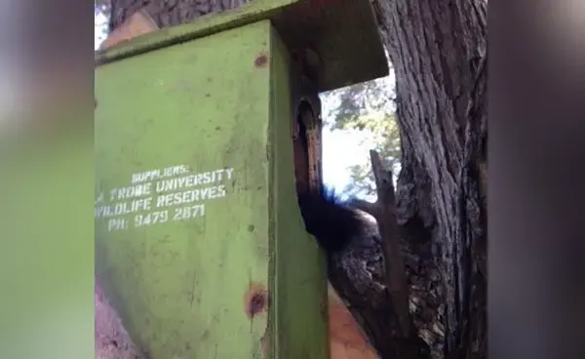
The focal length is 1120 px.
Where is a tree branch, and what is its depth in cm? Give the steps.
Location: (391, 242)
Edge pixels: (373, 150), (405, 336)
Size in the image = √((405 - 373)² + (336 - 150)²) = 189 px
Real size ≈ 27.0 cm
Depth = focal length · real size / size in the image = 1120 · 27.0 / 189 = 160.0 cm
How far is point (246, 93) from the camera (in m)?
1.608
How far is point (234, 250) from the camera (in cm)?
156.2
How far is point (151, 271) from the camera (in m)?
1.614
